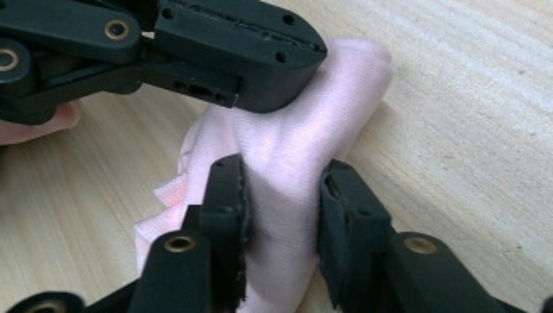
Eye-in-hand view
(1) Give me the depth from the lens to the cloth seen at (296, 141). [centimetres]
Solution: 8.7
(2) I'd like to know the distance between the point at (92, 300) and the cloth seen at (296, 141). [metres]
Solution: 0.111
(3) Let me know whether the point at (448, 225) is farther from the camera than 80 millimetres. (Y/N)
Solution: Y.
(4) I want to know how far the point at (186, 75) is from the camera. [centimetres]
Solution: 8.6
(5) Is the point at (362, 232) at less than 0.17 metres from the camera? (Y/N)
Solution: Y.
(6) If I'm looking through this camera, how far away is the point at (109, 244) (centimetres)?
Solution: 14.2
